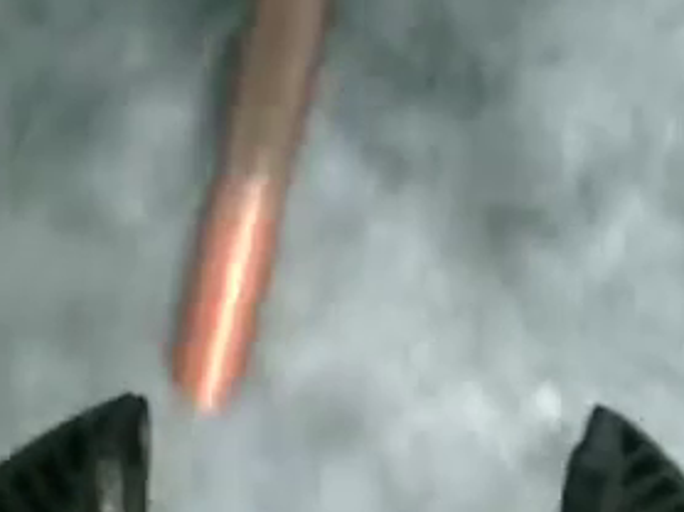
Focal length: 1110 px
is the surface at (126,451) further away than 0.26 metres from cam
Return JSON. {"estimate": false}
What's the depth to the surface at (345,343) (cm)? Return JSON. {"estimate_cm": 14.2}
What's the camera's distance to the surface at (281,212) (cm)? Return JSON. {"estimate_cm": 13.2}
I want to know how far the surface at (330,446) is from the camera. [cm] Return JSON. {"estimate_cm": 14.7}
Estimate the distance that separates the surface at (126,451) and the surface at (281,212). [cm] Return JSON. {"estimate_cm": 3.5}
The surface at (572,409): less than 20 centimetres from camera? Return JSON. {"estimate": true}
